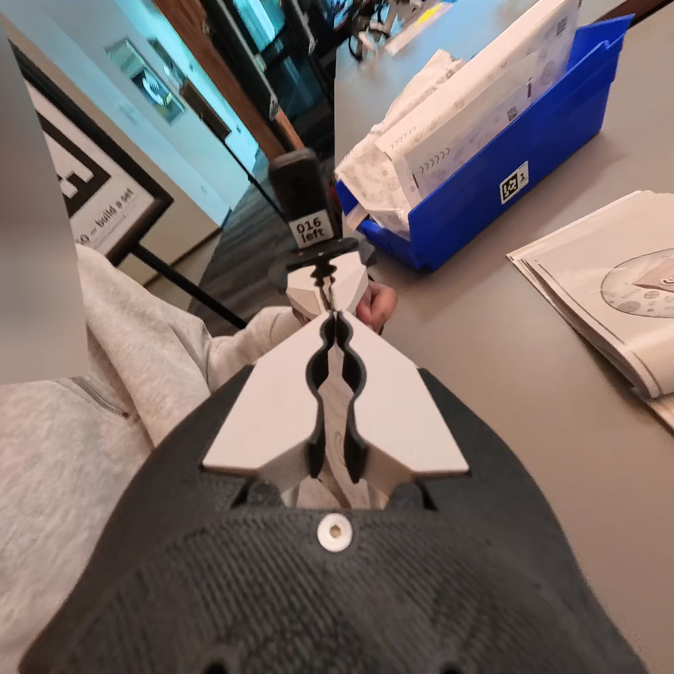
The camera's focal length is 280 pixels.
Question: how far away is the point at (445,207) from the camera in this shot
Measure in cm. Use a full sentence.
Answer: The camera sees the point at (445,207) at a depth of 31.5 centimetres.

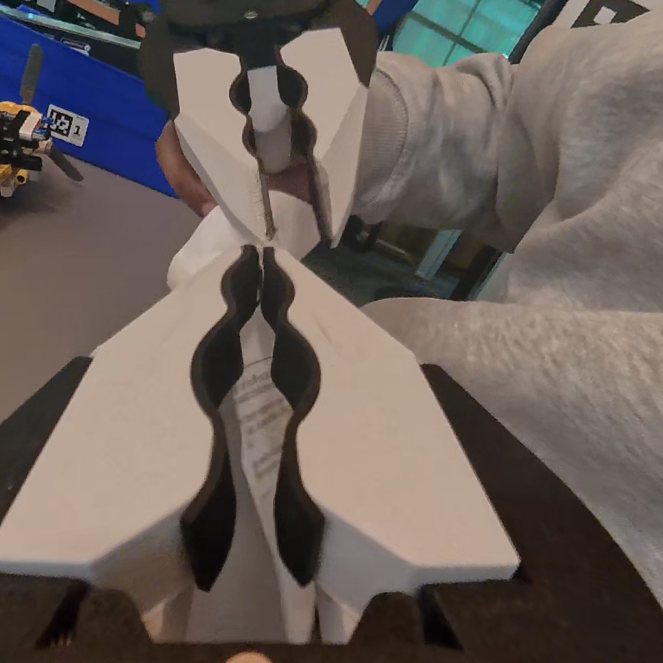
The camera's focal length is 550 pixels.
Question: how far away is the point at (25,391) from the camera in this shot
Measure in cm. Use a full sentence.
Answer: The camera sees the point at (25,391) at a depth of 23.7 centimetres.

